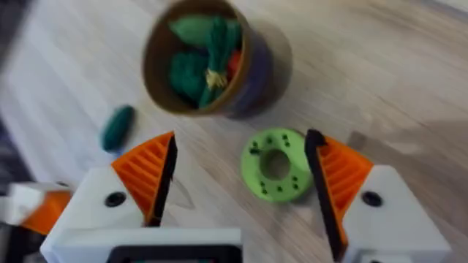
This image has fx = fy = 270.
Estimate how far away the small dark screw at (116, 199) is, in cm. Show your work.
Physical size ≈ 1.0 cm
Edges: (105, 199), (125, 199)
Size in the image = 125 − 105 = 20 px
Distance = focal length × physical size ÷ size in the image = 270 × 1.0 ÷ 20 = 13.5 cm
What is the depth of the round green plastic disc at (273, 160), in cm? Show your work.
Physical size ≈ 8.3 cm
Edges: (267, 129), (282, 201)
Size in the image = √((282 − 267)² + (201 − 129)²) = 74 px
Distance = focal length × physical size ÷ size in the image = 270 × 8.3 ÷ 74 = 30.3 cm
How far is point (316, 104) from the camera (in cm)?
30.7
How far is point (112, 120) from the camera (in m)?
0.44
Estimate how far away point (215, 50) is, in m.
0.26
